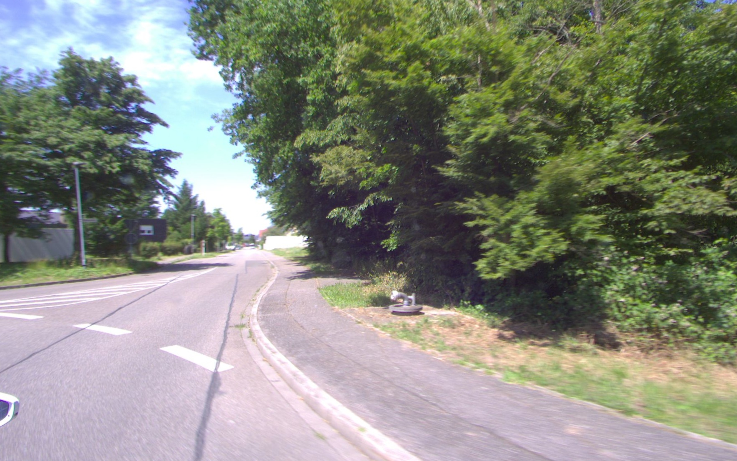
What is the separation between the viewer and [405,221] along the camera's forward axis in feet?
30.9

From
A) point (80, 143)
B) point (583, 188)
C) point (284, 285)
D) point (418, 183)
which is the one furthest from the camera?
point (80, 143)

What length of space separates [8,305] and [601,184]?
13.2m

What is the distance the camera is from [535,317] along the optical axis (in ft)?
23.1

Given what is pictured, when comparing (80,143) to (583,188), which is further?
(80,143)

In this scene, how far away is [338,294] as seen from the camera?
32.8ft

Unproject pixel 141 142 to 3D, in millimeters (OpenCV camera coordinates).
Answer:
(-11601, -4326, 21400)

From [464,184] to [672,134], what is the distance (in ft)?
13.3

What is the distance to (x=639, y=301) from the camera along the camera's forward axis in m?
5.90

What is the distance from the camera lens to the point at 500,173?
7257mm

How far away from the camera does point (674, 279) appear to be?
6205 mm

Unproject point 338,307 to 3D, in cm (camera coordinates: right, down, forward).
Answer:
(-60, 154, 844)

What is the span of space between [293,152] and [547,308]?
15.4 meters

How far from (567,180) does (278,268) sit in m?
18.2

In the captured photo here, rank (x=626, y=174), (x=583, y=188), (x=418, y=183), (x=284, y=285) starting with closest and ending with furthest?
(x=583, y=188)
(x=626, y=174)
(x=418, y=183)
(x=284, y=285)

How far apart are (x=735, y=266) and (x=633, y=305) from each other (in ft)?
8.86

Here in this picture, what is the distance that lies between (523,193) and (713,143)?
417 centimetres

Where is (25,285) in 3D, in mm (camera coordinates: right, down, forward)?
(-12741, 1965, 15558)

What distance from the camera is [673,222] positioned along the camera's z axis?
18.9 feet

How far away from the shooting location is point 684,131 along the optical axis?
280 inches

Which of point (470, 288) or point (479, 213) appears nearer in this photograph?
point (479, 213)

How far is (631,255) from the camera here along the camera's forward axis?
23.6 ft

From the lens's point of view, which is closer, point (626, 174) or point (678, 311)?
point (678, 311)
